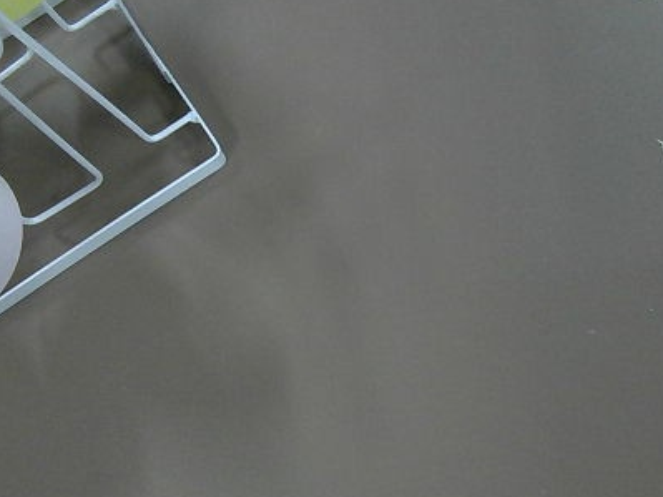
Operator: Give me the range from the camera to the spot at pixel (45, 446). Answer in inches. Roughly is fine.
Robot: Roughly 15in.
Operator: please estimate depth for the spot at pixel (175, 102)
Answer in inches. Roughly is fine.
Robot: That's 16in.
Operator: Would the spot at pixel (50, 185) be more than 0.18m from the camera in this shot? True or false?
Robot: true
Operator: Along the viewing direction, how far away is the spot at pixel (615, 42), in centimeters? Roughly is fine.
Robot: The camera is 41cm from the spot at pixel (615, 42).
